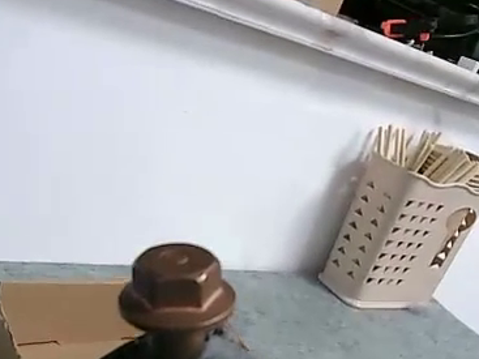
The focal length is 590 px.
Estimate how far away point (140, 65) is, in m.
0.463
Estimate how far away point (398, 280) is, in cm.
63.4
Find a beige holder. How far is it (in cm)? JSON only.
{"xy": [407, 225], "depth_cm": 59.4}
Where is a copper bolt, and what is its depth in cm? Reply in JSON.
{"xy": [178, 296], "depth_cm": 10.3}
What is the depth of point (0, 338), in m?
0.351
